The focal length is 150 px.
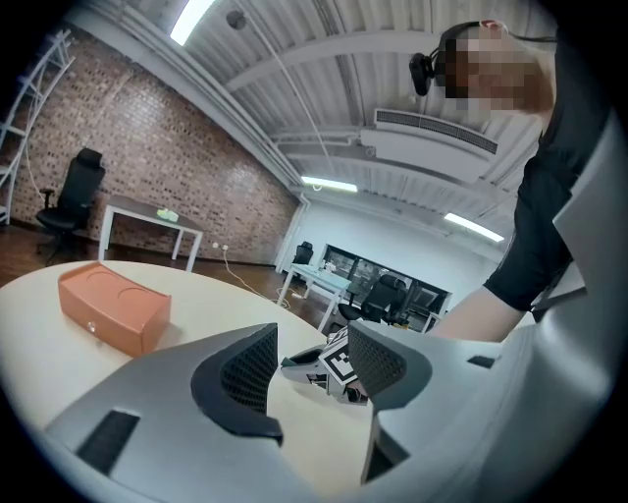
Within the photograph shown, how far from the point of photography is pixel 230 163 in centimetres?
227.0

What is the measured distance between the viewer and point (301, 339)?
0.466 metres

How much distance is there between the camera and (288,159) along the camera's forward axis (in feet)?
9.921

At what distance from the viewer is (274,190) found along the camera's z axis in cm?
355.2

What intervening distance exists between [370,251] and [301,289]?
2061mm

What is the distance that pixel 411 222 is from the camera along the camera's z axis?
3059mm

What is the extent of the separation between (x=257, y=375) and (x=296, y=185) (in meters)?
4.284

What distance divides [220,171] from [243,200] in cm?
82.1

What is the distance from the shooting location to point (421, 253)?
3.381 m

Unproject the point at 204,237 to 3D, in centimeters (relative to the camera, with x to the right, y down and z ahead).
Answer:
(-209.7, -24.6, 243.4)

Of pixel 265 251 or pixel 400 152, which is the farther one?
pixel 265 251

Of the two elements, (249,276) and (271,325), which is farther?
(249,276)

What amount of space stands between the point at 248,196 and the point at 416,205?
3.833 metres

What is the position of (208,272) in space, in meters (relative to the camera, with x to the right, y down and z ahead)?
(-1.902, 0.401, 2.303)

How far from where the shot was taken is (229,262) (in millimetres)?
3187

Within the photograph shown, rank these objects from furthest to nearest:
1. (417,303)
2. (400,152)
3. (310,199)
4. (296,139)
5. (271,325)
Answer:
(310,199) → (417,303) → (296,139) → (400,152) → (271,325)

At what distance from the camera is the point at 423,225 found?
9.620 feet
